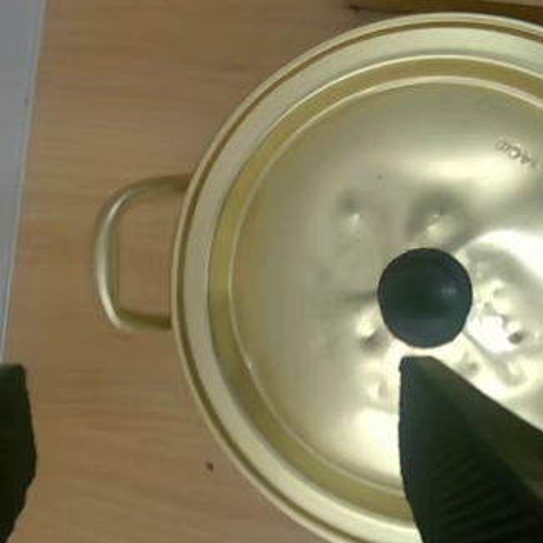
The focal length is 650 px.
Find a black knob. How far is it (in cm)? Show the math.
Pixel: (425, 297)
Opposite edges: (377, 298), (472, 298)
Apparent span = 472 − 377 = 95 px
True span ≈ 2.7 cm
Depth = focal length × true span ÷ apparent span = 650 × 2.7 ÷ 95 = 18.5 cm
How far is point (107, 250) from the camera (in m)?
0.207
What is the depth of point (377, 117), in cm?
20.4
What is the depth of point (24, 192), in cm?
31.4
